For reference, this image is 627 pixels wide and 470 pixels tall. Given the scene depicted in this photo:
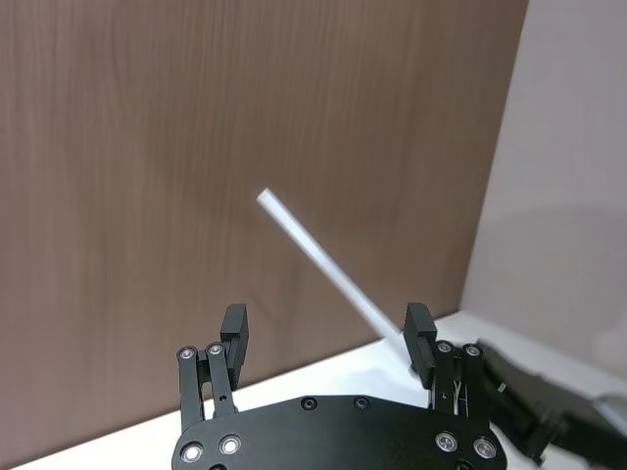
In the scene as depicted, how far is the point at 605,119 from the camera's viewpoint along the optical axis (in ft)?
2.00

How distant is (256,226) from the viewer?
40.7cm

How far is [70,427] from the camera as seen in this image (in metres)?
0.34

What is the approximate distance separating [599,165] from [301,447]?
721 mm

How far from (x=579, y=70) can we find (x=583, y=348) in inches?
18.28

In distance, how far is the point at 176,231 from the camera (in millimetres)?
350

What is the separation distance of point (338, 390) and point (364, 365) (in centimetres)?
7.6

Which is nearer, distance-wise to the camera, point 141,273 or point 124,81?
point 124,81

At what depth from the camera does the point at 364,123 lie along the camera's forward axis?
18.97 inches

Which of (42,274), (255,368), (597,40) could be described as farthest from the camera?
(597,40)

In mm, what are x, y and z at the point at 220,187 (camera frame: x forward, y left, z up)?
(369, 89, 50)

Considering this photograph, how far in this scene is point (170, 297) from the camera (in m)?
0.36

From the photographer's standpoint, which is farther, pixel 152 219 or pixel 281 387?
pixel 281 387

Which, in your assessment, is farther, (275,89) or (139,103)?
(275,89)

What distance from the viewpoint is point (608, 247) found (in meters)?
0.62

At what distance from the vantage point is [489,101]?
67.2cm

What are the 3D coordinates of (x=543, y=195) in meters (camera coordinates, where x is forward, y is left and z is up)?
(0.678, -0.406, 0.079)

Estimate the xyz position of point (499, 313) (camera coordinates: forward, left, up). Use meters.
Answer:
(0.748, -0.360, -0.144)

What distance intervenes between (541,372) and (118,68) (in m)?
0.69

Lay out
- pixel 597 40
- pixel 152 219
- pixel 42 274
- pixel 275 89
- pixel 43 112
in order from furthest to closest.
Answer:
pixel 597 40 > pixel 275 89 > pixel 152 219 > pixel 42 274 > pixel 43 112

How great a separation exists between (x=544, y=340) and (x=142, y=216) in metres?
0.70

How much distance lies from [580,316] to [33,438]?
2.509ft

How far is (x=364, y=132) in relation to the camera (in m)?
0.49
